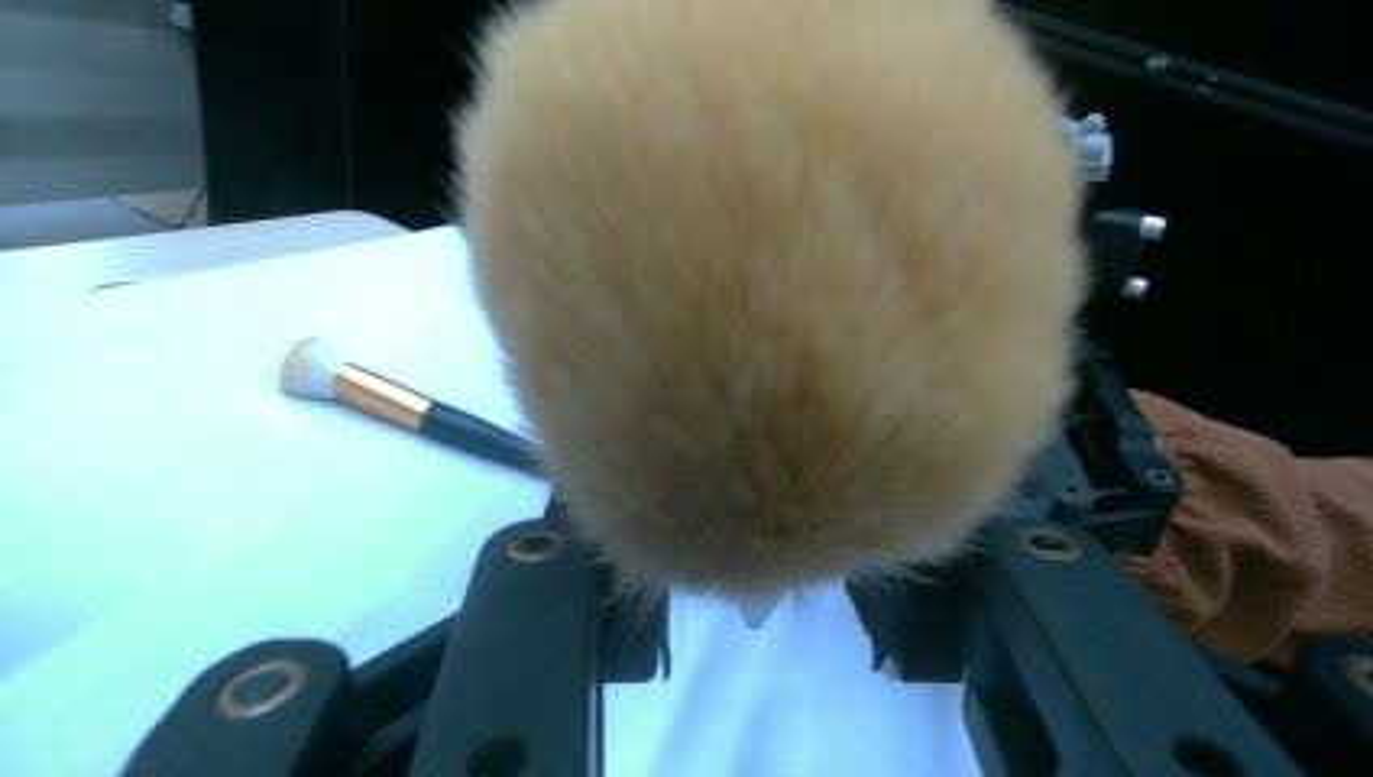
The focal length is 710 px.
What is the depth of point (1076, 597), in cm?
6.5
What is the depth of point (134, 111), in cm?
140.1
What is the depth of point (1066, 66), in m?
1.015
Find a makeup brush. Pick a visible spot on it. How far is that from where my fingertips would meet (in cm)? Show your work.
Where the fingertips would meet: at (747, 435), depth ≈ 11.4 cm
Makeup brush: at (322, 377), depth ≈ 33.3 cm
Ahead = object depth − fingertip depth = 33.3 − 11.4 = 21.9 cm
Right of the fingertips ≈ -18.3 cm
Down from the fingertips ≈ -1.3 cm
Total distance = √(ahead² + right² + down²) = √(21.9² + (-18.3)² + (-1.3)²) = 28.6 cm
